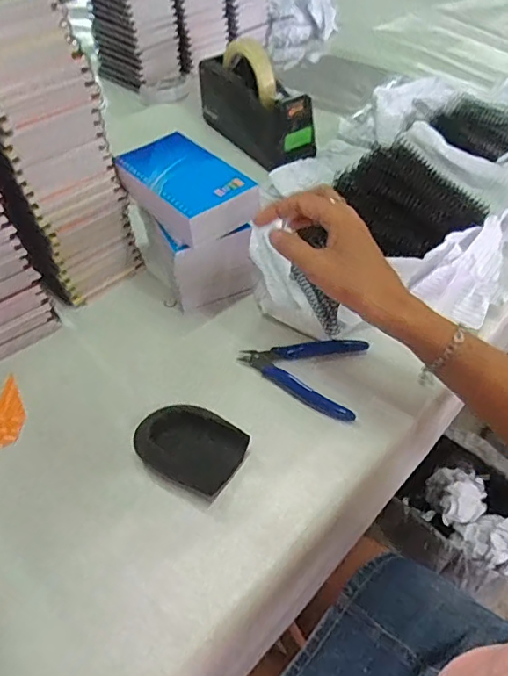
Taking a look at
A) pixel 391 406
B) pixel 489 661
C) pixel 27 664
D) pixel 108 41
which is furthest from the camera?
pixel 108 41

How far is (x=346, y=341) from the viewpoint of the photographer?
1.642ft

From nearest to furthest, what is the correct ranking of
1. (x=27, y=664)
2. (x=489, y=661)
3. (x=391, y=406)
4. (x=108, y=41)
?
(x=27, y=664), (x=489, y=661), (x=391, y=406), (x=108, y=41)

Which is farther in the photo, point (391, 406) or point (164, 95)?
point (164, 95)

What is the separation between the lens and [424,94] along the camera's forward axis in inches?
29.98

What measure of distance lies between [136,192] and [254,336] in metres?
0.183

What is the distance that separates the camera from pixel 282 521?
399mm

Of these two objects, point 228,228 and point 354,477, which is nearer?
point 354,477

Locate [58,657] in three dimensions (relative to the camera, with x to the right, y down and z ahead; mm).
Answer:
(-130, 213, 338)

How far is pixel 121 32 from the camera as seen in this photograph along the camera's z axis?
2.562 feet

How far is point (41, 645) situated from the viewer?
342 mm

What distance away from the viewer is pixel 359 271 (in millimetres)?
378

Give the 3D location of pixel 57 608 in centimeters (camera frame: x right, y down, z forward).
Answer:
(-13.8, 19.1, 35.8)

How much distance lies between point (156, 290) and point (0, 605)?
32.4 centimetres

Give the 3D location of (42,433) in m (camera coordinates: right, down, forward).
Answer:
(-0.187, 0.084, 0.450)

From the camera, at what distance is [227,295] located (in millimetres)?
546

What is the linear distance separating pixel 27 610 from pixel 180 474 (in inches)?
5.49

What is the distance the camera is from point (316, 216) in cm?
40.8

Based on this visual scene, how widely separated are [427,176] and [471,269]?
0.139 meters

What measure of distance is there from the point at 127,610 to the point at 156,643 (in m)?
0.030

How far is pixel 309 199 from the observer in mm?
409

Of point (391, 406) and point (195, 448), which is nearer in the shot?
point (195, 448)

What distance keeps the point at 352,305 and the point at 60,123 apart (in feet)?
0.951
